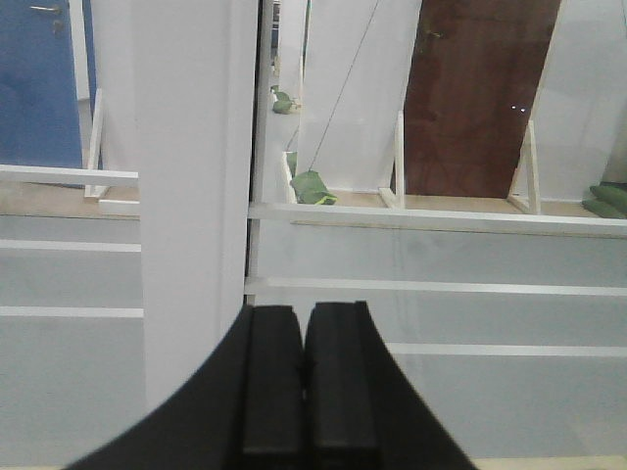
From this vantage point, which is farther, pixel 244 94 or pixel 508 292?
pixel 508 292

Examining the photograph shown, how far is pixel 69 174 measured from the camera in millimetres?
399

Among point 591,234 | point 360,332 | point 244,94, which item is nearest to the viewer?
point 360,332

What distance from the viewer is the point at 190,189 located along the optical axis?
0.341 metres

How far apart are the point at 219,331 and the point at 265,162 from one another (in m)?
0.141

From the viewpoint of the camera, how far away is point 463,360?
18.09 inches

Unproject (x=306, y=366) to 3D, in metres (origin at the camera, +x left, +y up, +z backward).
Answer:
(-0.001, -0.029, -0.092)

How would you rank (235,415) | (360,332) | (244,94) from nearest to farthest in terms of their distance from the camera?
1. (235,415)
2. (360,332)
3. (244,94)

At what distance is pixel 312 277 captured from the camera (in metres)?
0.433

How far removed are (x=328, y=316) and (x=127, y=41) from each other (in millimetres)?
368

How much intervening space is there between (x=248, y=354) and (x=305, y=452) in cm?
2.4

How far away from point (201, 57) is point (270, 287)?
0.187 meters

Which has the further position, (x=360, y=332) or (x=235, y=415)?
(x=360, y=332)

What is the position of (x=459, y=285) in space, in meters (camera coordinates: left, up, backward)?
(-0.140, -0.062, -0.428)

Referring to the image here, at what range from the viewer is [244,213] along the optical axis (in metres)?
0.353

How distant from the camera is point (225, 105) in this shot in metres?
0.322

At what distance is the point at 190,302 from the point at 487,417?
29.0 cm

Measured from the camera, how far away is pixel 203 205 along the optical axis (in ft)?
1.137

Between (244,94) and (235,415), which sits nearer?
(235,415)

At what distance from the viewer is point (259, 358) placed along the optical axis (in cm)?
9.3

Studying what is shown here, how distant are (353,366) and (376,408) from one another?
0.037 feet

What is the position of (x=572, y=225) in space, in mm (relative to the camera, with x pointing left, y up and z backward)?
(-226, -8, -405)

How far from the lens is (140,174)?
13.17 inches
